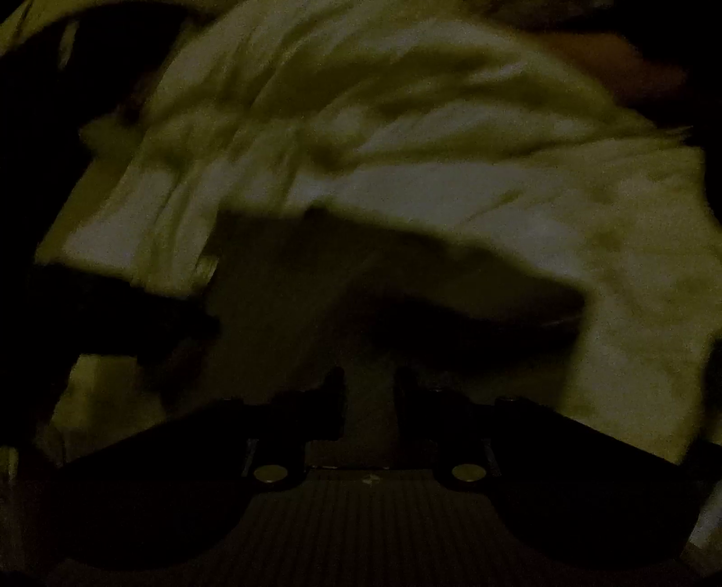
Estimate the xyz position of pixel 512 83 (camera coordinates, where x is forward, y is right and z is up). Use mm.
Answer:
(280, 152, 230)

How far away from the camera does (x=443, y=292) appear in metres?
0.22

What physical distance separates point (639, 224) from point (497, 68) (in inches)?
8.40

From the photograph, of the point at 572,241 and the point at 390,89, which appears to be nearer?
the point at 572,241

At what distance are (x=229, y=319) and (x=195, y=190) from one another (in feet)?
0.70

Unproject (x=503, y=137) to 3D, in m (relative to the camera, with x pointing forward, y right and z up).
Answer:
(0.286, 0.133, 0.161)

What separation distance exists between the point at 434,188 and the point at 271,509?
259 millimetres

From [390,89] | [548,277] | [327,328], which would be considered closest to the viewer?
[548,277]

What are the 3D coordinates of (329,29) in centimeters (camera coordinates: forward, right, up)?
(31.2, -4.9, 33.3)

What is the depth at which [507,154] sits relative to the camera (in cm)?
28.7

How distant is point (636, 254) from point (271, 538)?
30.2 cm

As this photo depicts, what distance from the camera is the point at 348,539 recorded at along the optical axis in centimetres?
4.3

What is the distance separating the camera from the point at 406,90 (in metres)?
0.31

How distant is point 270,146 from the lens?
0.36 m

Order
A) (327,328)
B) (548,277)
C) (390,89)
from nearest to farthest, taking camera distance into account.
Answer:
(548,277), (327,328), (390,89)

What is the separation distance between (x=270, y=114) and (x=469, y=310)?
1.291 ft

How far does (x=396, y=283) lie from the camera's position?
23.7 cm

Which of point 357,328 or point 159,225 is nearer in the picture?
point 357,328

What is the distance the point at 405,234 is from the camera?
25.1 cm

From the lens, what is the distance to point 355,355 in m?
0.23

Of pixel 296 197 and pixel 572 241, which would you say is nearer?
pixel 572 241

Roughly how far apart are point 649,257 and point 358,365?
257 mm

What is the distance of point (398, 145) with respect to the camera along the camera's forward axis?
0.31 m
